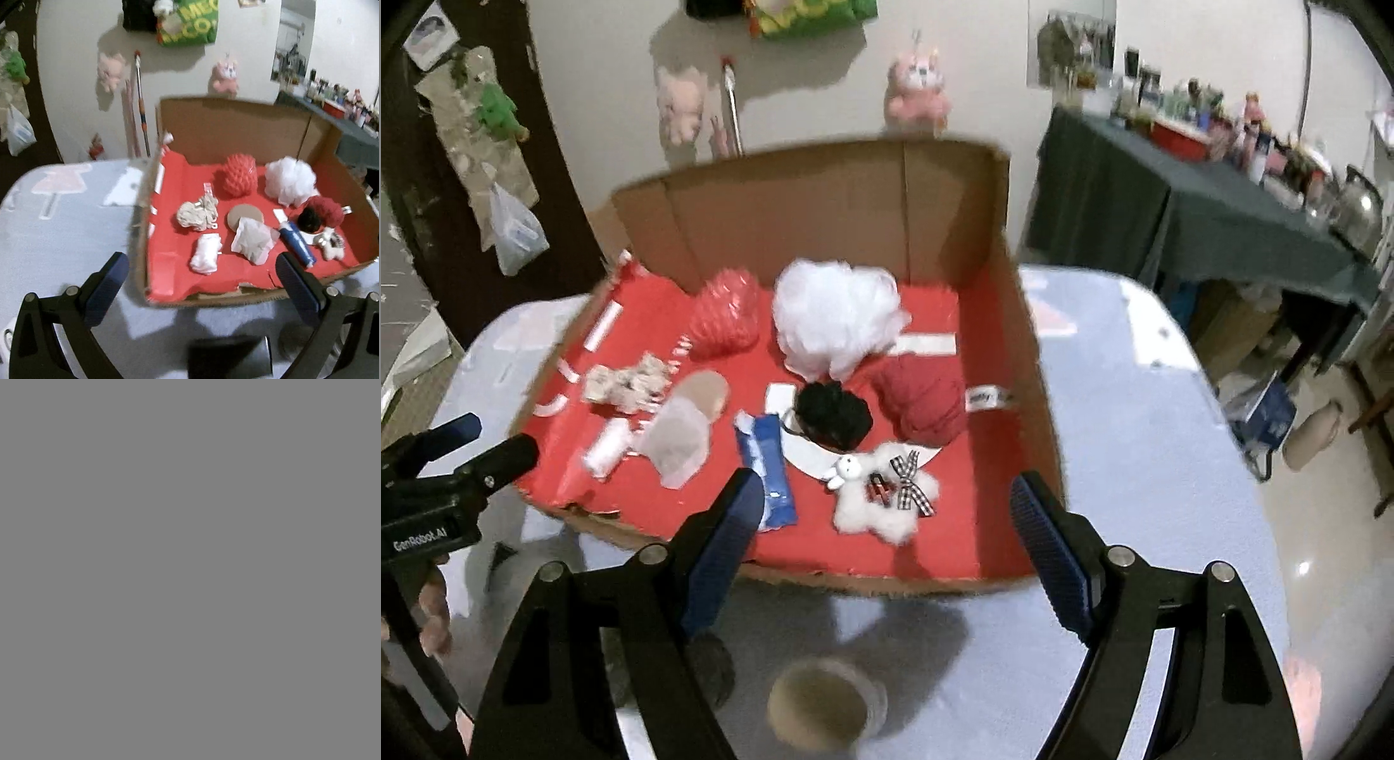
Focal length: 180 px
* **farther target (the spot at pixel [131, 191], the spot at pixel [171, 257]):** The spot at pixel [131, 191].
* **farther target (the shallow cardboard box near [230, 123], the white rolled cloth near [205, 253]):** The shallow cardboard box.
* **farther target (the spot at pixel [217, 187], the black pompom near [310, 220]):** The spot at pixel [217, 187].
